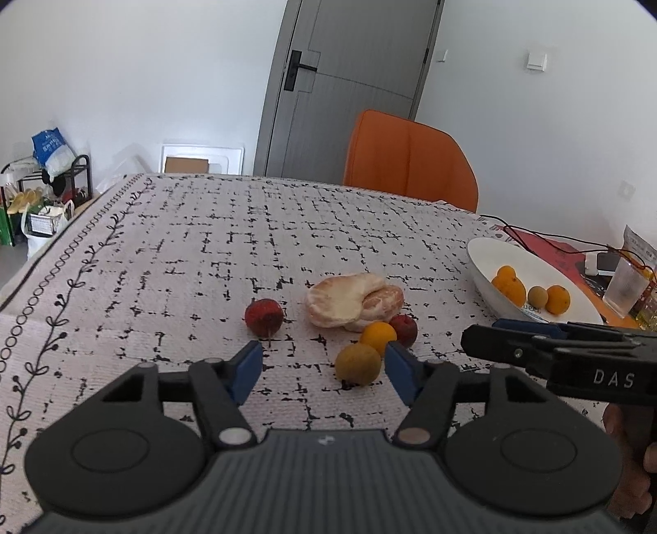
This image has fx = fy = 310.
Euclidean distance the yellow-green round fruit at (357, 362) to the small orange at (557, 304) (inches) = 11.4
Euclidean distance the red fruit at (263, 316) to the white plate at (487, 253) (inches) = 11.6
the red fruit at (263, 316)_width (inches) = 1.0
camera-to-white plate at (487, 253) distance (inches) = 13.7
